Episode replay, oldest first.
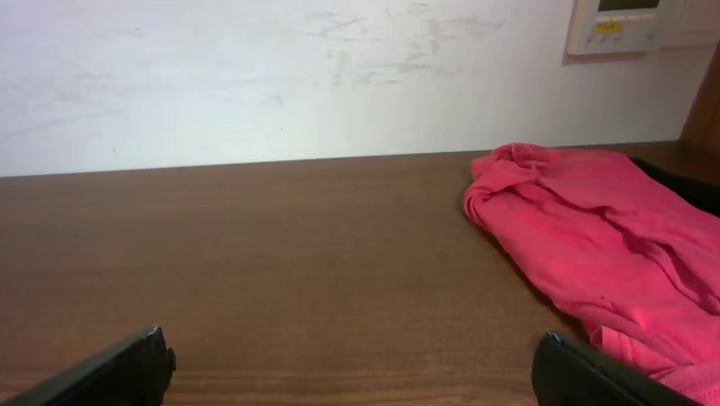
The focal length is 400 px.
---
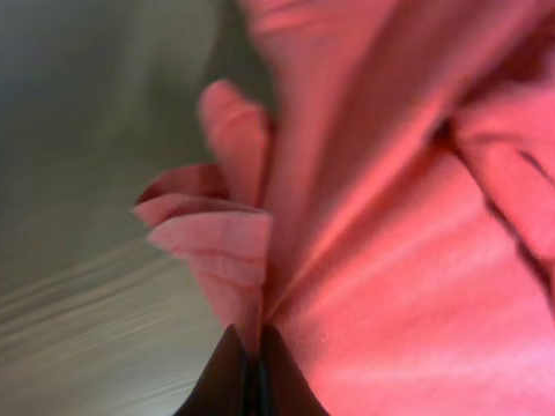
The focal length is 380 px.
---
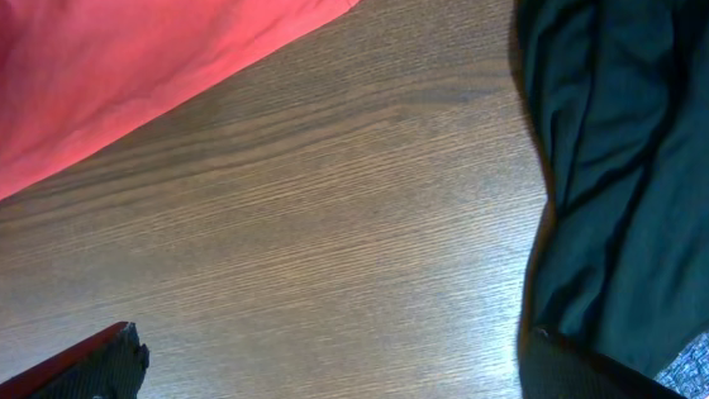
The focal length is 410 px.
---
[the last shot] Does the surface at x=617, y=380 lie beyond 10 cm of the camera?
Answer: no
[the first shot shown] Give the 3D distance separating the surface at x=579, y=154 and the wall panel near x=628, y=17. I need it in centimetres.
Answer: approx. 21 cm
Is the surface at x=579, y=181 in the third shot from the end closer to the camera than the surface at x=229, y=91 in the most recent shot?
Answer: no
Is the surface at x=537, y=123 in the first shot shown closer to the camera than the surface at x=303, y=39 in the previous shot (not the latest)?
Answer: no
